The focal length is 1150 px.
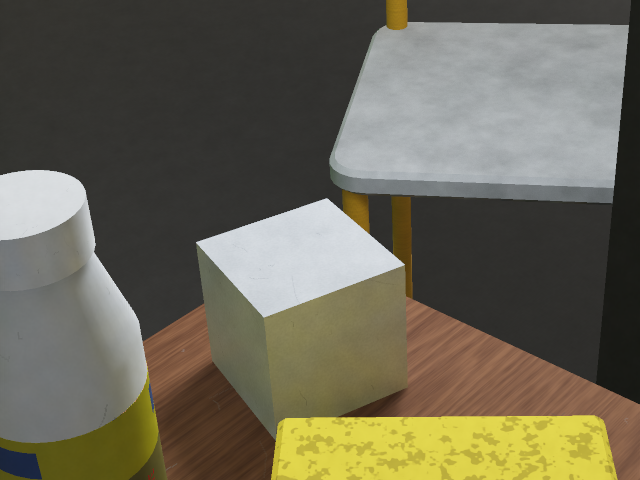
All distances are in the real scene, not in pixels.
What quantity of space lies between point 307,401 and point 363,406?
0.023 metres

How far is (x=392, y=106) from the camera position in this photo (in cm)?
133.7

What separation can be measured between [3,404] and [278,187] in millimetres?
1864

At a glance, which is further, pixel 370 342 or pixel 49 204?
pixel 370 342

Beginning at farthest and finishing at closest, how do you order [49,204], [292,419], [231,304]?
1. [231,304]
2. [292,419]
3. [49,204]

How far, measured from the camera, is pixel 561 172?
1.185 m

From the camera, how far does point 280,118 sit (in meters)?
2.354

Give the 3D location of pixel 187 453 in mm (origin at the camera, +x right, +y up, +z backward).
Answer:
(-42, -68, -365)

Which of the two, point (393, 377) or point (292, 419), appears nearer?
point (292, 419)

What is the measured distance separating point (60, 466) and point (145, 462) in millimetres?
24

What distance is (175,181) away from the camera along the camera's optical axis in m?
2.158

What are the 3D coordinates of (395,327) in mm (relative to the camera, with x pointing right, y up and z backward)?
(24, -28, -370)

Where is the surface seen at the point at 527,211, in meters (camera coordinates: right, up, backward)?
(0.360, 0.049, -1.996)

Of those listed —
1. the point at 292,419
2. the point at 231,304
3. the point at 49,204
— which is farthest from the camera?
the point at 231,304

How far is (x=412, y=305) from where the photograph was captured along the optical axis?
1.394ft

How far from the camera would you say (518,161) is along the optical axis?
121.0cm

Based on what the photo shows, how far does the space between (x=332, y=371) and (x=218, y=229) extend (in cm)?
165.2

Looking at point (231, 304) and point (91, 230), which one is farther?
point (231, 304)

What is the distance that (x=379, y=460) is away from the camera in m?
0.317

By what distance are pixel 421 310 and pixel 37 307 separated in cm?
19.8

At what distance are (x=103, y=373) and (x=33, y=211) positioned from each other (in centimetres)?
4.0

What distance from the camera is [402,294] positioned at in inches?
14.36

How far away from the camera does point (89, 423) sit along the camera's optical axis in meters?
0.263
